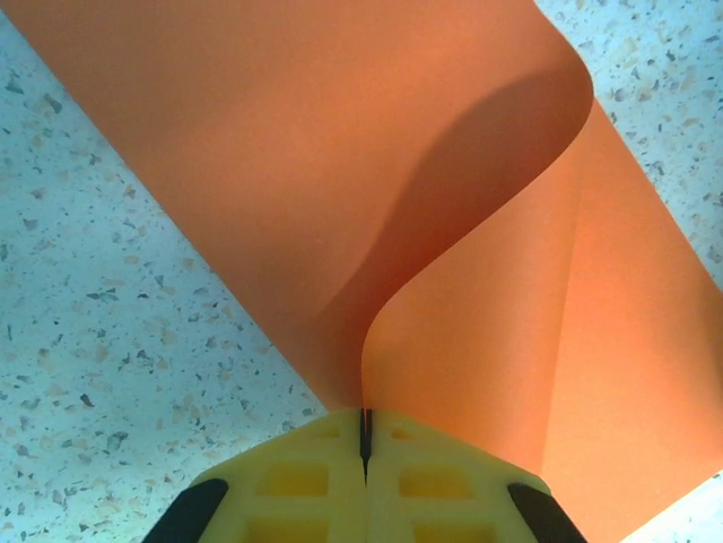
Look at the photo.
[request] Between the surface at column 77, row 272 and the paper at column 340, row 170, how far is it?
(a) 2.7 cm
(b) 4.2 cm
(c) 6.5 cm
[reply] (c)
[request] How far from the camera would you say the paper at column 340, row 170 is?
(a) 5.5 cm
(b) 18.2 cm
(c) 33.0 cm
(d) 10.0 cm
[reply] (d)
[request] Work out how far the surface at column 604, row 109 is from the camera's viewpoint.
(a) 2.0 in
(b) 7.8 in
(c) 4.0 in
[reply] (c)
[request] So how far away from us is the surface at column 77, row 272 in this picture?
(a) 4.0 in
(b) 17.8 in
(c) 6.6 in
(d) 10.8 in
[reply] (a)
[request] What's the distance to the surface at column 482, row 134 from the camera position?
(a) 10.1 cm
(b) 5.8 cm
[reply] (a)
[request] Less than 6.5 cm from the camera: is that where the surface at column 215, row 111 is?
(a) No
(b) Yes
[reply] (a)
